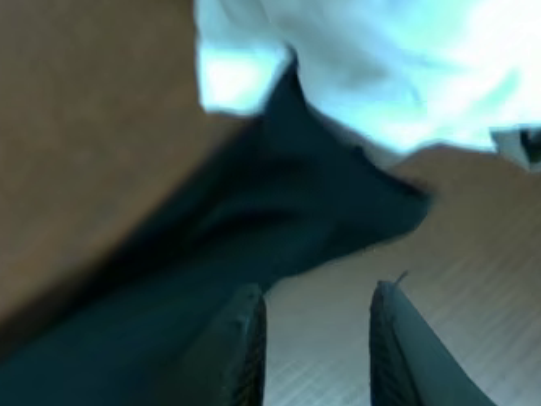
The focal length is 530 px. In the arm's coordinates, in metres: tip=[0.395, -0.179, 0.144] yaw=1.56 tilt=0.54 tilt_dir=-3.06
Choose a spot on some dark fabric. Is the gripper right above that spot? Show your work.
Dark fabric: at (288, 203)
Going straight down, the gripper lands at: (337, 240)
Error right in the picture: about -0.022 m
Error up in the picture: about 0.017 m
Picture right, in the arm's axes = (cos(yaw), sin(yaw)) = (cos(1.56), sin(1.56)) = (0.011, 1.000)
Picture up, in the arm's axes = (-sin(yaw), cos(yaw)) = (-1.000, 0.011)
Move = error right * picture right + error up * picture up = -0.022 * (0.011, 1.000) + 0.017 * (-1.000, 0.011) = (-0.017, -0.022) m
Target = tip + move = (0.395, -0.179) + (-0.017, -0.022) = (0.378, -0.201) m
Distance to move = sqrt((-0.017)^2 + (-0.022)^2) = 0.028 m
Lined up (within 0.02 m)? 0.028 >= 0.02, so no
